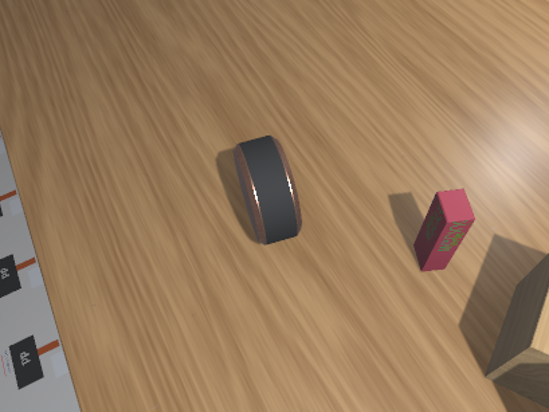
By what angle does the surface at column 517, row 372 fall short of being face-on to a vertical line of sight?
roughly 90 degrees
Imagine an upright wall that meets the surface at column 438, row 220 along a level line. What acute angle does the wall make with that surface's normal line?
roughly 90 degrees
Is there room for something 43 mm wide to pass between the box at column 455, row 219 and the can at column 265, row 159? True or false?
true
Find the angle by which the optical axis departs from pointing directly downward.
roughly 34 degrees
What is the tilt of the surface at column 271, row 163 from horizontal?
roughly 9 degrees
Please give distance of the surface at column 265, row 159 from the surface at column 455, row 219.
roughly 138 mm
